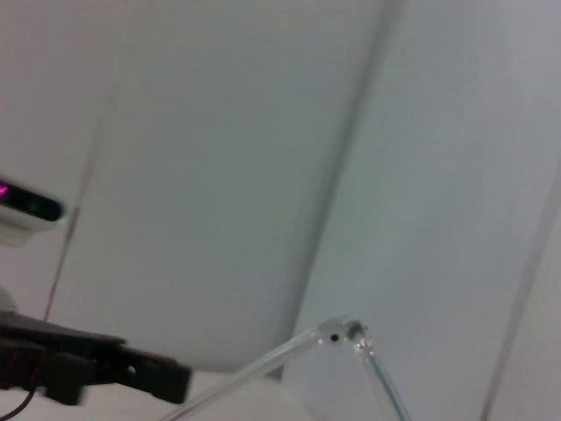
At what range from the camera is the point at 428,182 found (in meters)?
0.61

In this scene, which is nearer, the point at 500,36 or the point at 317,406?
the point at 500,36

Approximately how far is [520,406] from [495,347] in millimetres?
52

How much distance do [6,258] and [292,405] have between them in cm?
44.7

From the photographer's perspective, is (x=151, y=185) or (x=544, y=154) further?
(x=151, y=185)

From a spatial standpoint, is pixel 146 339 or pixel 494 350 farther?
pixel 146 339

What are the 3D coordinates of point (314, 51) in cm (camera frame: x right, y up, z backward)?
(4.3, 24.8, -82.3)

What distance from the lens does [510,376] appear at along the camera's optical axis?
1.498 ft

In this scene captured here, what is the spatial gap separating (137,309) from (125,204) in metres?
0.16

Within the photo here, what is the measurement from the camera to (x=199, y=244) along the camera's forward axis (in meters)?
0.81

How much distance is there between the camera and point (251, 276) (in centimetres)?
85.9

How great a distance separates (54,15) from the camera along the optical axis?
0.67 meters

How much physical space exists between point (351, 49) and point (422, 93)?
0.24 meters

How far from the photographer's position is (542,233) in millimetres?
455

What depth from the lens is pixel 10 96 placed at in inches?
26.19

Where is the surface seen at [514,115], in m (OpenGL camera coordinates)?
(0.216, 0.092, -0.508)

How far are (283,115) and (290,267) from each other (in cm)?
25.0

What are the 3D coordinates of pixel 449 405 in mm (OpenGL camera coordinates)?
(156, -186, -515)

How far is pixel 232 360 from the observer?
0.88 metres

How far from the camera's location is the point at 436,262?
569 millimetres

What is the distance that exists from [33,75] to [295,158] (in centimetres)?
38.5
